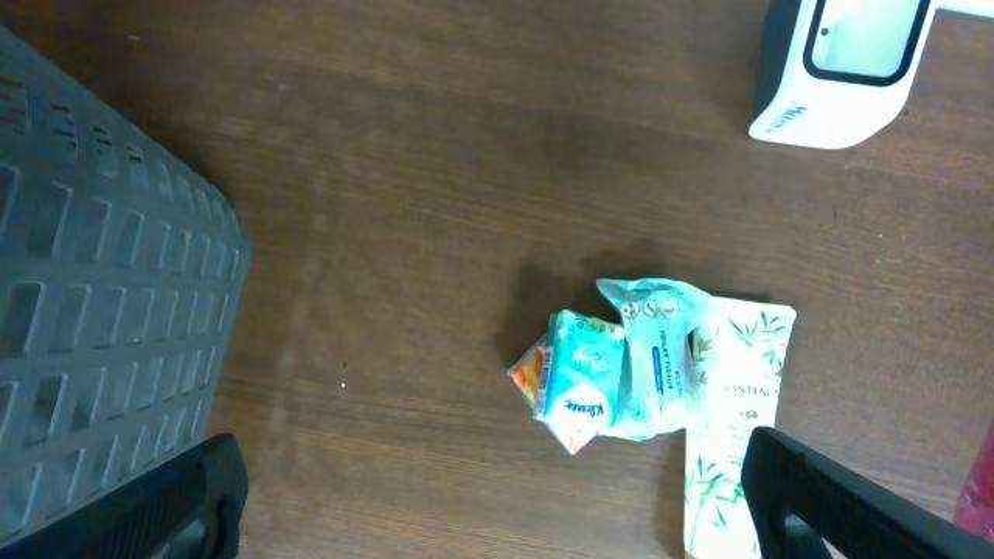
Seen from the wrist camera, is moving the grey crate at (126, 249) toward the shampoo tube a move to the right or to the left?
Answer:
Right
quick one: does the packet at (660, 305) have to move left or right to line up with the gripper?
Answer:
Left
In the camera image, is the shampoo tube up or down from the grey crate at (126, 249)?
Answer:
Down
How does the grey crate at (126, 249) compare with the packet in distance from the camera? Answer closer or farther.
Answer:
Closer
Does moving the grey crate at (126, 249) to where the shampoo tube is mean moving it farther from the camera or closer to the camera?
Answer:
Farther
